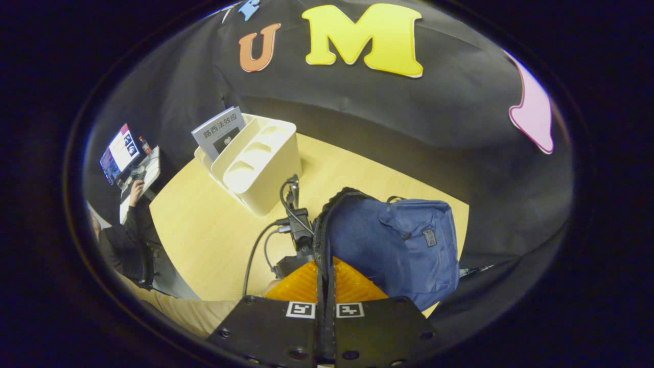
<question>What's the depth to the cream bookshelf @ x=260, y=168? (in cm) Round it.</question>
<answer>36 centimeters</answer>
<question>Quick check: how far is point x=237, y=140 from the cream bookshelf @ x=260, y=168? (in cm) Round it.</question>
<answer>17 centimeters</answer>
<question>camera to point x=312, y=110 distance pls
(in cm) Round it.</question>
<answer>53 centimeters</answer>
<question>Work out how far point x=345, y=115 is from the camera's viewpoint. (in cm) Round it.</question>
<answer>47 centimeters</answer>
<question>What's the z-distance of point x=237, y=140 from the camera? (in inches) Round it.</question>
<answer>17 inches</answer>
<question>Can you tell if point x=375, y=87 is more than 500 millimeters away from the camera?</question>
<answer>no</answer>
